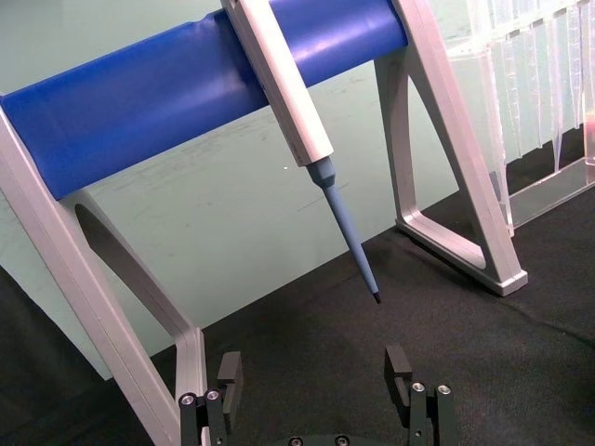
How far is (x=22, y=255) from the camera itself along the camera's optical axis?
0.58 m

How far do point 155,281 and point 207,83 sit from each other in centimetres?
20.2

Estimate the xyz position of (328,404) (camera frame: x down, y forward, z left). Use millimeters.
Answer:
(141, 274, -22)

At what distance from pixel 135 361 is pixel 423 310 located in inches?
9.13

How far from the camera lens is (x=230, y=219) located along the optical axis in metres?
0.70

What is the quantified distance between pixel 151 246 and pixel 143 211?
0.07m

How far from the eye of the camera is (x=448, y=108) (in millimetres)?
266

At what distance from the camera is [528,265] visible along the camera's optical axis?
1.039 feet

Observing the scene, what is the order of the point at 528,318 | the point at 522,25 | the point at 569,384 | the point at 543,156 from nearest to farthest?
the point at 569,384, the point at 528,318, the point at 522,25, the point at 543,156

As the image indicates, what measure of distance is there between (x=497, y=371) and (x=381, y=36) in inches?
9.62

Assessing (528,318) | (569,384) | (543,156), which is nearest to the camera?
(569,384)

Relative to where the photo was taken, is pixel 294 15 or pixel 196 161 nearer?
pixel 294 15

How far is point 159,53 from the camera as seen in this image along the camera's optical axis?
234mm

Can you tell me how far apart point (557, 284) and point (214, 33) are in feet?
1.04

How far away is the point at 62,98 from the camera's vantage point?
0.23 m

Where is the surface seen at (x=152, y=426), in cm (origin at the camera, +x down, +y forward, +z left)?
(14.6, 25.3, 10.2)

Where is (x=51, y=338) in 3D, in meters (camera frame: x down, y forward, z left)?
(0.199, 0.596, 0.407)

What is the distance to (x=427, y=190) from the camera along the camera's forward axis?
2.754ft

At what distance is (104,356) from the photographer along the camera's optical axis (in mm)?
243

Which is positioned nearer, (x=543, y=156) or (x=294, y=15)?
(x=294, y=15)

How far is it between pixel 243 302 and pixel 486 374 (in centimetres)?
57.5

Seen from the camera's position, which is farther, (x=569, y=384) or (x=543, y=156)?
(x=543, y=156)

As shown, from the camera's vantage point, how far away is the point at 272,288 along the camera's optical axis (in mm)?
778
